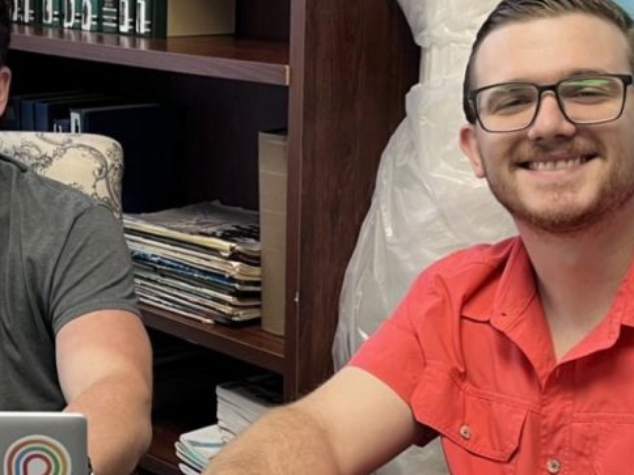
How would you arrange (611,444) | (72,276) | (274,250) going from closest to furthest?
(611,444)
(72,276)
(274,250)

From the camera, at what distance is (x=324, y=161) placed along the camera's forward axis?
212 centimetres

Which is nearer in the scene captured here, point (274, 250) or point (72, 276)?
point (72, 276)

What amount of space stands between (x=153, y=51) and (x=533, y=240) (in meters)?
1.09

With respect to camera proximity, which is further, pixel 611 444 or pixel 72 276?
pixel 72 276

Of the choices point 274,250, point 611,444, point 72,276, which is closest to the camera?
point 611,444

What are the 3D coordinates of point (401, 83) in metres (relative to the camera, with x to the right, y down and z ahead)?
(0.14, -0.25, 2.19)

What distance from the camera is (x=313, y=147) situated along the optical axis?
2096 mm

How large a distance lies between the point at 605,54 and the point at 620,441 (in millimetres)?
392

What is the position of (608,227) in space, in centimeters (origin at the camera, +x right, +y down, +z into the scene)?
(29, -1, 138)

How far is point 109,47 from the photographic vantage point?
7.87ft

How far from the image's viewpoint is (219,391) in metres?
2.44

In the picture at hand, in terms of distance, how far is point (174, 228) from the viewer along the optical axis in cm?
246

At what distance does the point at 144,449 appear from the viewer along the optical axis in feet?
5.01

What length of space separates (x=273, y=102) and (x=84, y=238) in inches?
37.1

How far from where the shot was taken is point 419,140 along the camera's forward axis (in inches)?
80.3

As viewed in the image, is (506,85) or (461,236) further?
(461,236)

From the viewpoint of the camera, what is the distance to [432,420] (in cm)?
144

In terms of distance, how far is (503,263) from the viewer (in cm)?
148

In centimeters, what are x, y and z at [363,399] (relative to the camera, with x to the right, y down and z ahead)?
(5, 18, 145)

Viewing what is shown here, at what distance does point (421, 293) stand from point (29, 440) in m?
0.77

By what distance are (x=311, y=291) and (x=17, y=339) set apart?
1.78 feet

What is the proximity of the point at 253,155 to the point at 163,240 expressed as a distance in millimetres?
312
